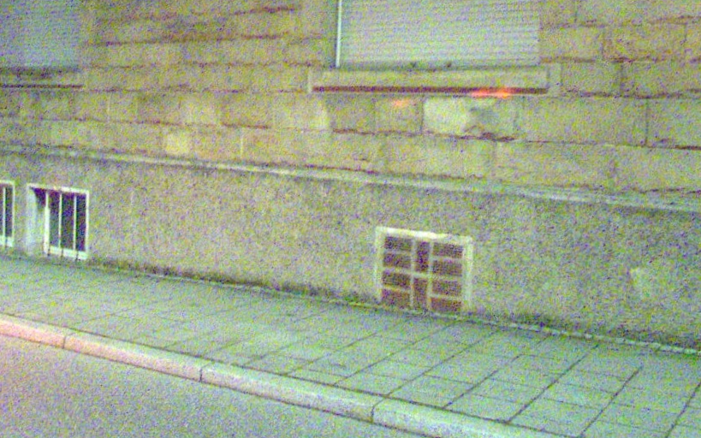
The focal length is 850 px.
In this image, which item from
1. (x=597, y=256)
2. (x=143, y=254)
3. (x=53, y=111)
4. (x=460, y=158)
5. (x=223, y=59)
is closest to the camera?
(x=597, y=256)

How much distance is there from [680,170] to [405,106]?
187cm

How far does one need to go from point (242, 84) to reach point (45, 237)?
323 cm

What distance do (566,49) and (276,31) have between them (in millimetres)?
2341

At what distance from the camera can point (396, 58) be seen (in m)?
6.98

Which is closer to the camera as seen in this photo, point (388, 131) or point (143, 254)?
point (388, 131)

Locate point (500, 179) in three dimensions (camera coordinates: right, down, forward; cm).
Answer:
(103, -29, 646)

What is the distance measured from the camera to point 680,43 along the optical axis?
581 centimetres

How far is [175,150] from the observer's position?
25.7 ft

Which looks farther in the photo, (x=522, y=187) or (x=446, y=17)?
(x=446, y=17)

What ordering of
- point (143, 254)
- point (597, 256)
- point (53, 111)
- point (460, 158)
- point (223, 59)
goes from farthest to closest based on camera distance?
point (53, 111) > point (143, 254) > point (223, 59) > point (460, 158) > point (597, 256)

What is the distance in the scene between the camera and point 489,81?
21.0 ft

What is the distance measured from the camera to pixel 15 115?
8.96 m

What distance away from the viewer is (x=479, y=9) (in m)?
6.64

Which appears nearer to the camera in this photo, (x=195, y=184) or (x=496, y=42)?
(x=496, y=42)

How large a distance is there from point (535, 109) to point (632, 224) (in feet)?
3.13

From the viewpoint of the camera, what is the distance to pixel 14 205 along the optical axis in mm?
9718

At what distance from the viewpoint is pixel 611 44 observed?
604 cm

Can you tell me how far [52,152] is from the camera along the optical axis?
8605 millimetres

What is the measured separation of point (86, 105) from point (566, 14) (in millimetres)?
4659

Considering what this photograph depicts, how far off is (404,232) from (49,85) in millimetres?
4266

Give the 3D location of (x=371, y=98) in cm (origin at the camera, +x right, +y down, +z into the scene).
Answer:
(16, -91, 686)

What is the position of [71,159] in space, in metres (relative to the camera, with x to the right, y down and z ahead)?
(-2.85, -0.56, 8.47)
